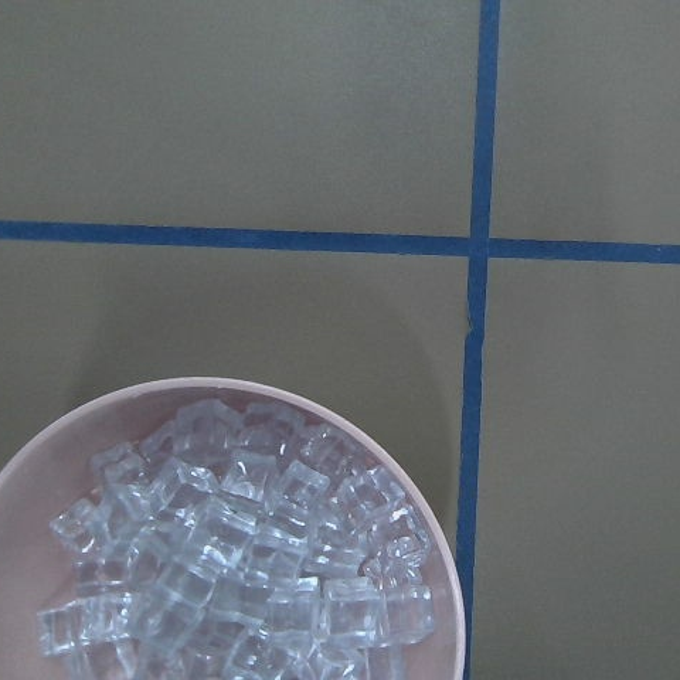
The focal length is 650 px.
- Would the ice located at (352, 602) go between two walls 10 millimetres apart? True or false?
- false
- Along the viewing direction, how far away is the ice located at (352, 602)?
- 286 millimetres
